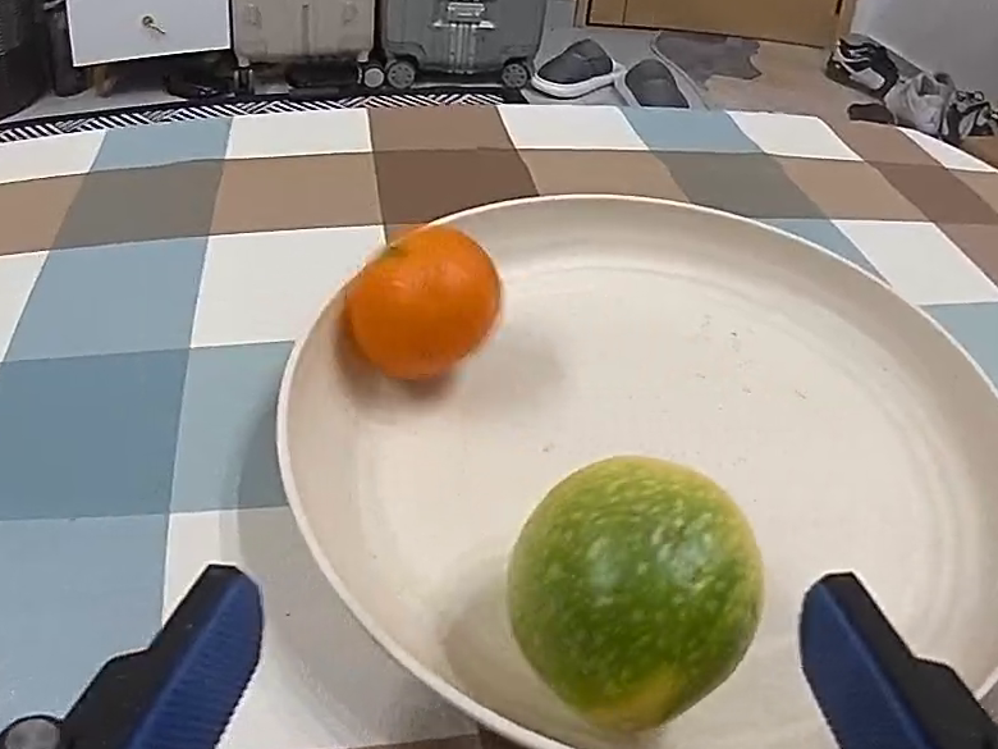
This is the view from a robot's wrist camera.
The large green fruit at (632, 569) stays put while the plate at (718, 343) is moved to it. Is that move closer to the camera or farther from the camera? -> closer
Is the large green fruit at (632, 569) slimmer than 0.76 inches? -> no
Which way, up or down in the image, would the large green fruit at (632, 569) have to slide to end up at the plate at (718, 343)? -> up
